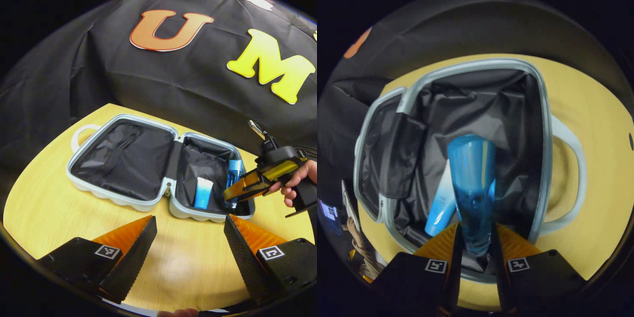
Operator: I'd like to know the distance between the spot at (173,81) and the tube @ (203,193). (Unit: cm)
Robot: It comes to 47.4 cm.
Operator: Let me know the depth of the open suitcase @ (120,200). (Unit: cm)
Robot: The camera is 26.7 cm from the open suitcase @ (120,200).
Operator: need distance the open suitcase @ (120,200) to the spot at (183,183)
(Unit: cm)
Robot: They're about 18.1 cm apart.
Operator: Camera-to-tube @ (203,193) range, in cm?
Robot: Estimated at 34.5 cm.
Operator: Can you see whether the spot at (183,183) or the spot at (310,193) is farther from the camera?
Robot: The spot at (183,183) is the farther one.
